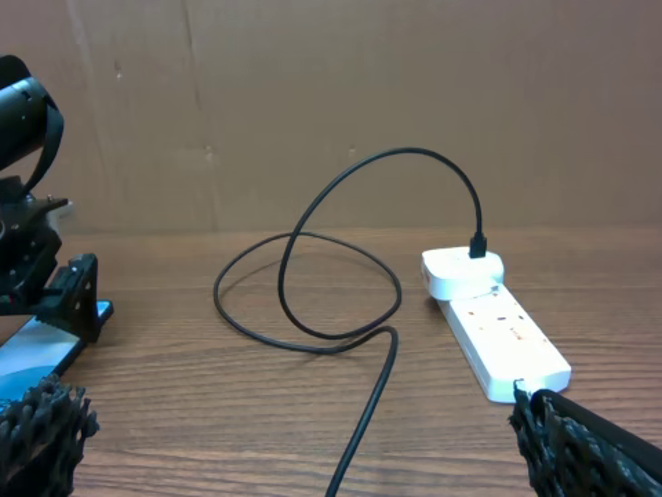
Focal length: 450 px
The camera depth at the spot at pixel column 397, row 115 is 564 mm.
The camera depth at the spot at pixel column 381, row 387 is 346 mm.
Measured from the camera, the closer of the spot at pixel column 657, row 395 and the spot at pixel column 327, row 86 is the spot at pixel column 657, row 395.
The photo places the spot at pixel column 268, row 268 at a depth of 532 mm.
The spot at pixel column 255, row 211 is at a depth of 627 mm.
